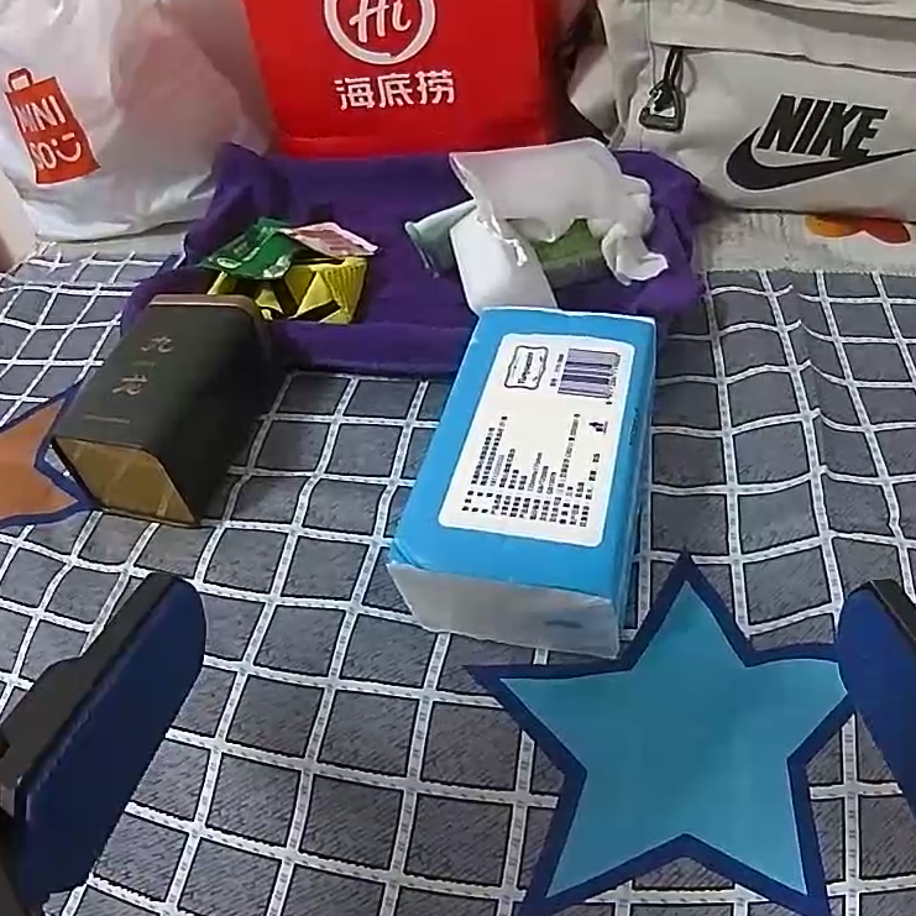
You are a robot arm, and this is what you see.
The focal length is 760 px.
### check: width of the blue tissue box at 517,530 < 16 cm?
yes

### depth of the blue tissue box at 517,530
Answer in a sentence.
The photo places the blue tissue box at 517,530 at a depth of 28.7 cm.

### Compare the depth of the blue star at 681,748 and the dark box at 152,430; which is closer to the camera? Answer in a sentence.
Looking at the blue star at 681,748 and the dark box at 152,430, the camera sits closer to the blue star.

